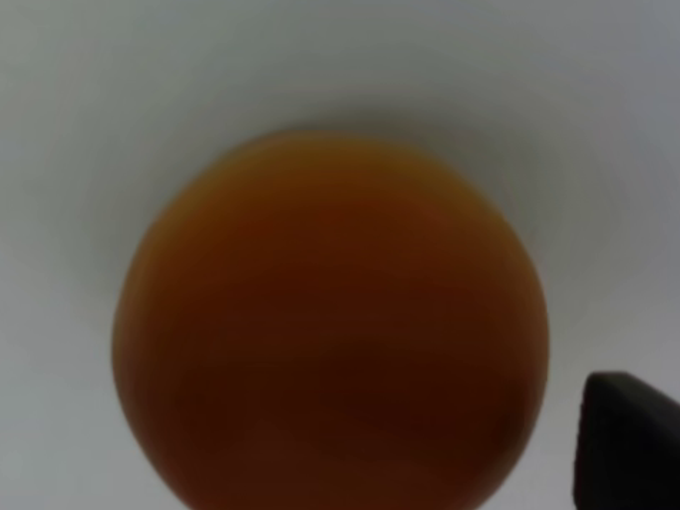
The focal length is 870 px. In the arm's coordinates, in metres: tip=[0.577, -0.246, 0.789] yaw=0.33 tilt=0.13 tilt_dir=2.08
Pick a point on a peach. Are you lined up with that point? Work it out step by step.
Peach: pixel (332, 335)
Where the gripper would land: (244, 355)
Offset right in the image ~ 0.014 m
Offset up in the image ~ 0.005 m
Image right, in the arm's axes = (cos(yaw), sin(yaw)) = (cos(0.33), sin(0.33)) = (0.946, 0.324)
Image up, in the arm's axes = (-sin(yaw), cos(yaw)) = (-0.324, 0.946)
Move = offset right * image right + offset up * image up = 0.014 * (0.946, 0.324) + 0.005 * (-0.324, 0.946) = (0.012, 0.009) m
Target = tip + move = (0.577, -0.246) + (0.012, 0.009) = (0.589, -0.237) m
Distance to move = sqrt(0.012**2 + 0.009**2) = 0.015 m
Lined up (within 0.02 m)? 0.015 < 0.02, so yes
